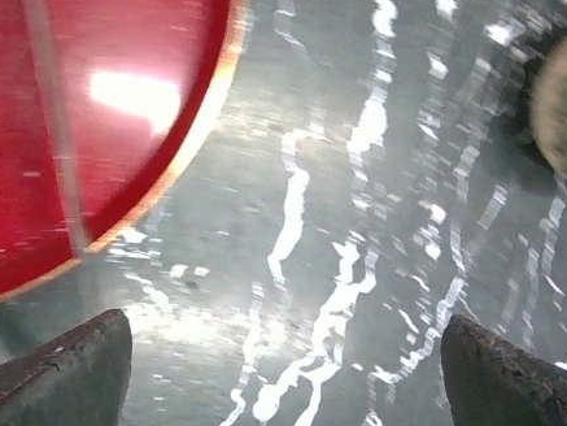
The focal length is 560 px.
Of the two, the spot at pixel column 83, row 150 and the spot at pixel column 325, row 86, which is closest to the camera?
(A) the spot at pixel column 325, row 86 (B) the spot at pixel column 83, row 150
B
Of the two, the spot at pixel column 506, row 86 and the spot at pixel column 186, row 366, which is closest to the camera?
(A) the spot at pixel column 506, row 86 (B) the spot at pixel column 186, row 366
B
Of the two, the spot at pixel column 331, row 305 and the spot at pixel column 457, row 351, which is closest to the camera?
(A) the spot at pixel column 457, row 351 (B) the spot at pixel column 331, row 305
A
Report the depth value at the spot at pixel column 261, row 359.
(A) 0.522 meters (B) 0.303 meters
B
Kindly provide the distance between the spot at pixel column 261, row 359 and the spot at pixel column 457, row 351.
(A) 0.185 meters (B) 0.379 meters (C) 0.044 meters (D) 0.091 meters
A
